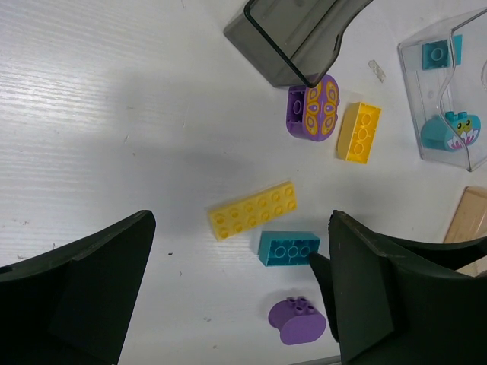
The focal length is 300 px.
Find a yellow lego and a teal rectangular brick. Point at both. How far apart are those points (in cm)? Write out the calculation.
Yellow lego: at (240, 216), depth ≈ 30.2 cm
Teal rectangular brick: at (281, 249), depth ≈ 32.2 cm
Difference in the image plane ≈ 5.8 cm
Depth difference = 32.2 − 30.2 = 2.0 cm
Straight-line distance = √(difference in the image plane² + depth difference²) = √(5.8² + 2.0²) = 6.1 cm
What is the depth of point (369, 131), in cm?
32.6
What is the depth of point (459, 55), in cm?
33.1
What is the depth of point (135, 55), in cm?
24.2
